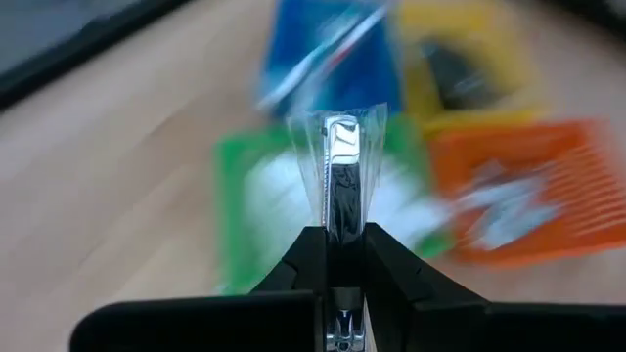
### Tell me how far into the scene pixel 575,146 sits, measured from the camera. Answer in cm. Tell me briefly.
Around 29.3 centimetres.

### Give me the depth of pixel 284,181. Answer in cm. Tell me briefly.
Around 24.3 centimetres.

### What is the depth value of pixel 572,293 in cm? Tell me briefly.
About 27.5 centimetres from the camera.

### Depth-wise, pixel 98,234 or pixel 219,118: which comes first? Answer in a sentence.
Pixel 98,234 is closest.

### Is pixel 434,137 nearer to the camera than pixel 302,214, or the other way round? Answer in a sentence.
Pixel 302,214 is nearer.

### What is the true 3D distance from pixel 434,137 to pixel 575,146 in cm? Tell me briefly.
14.2 centimetres or so.

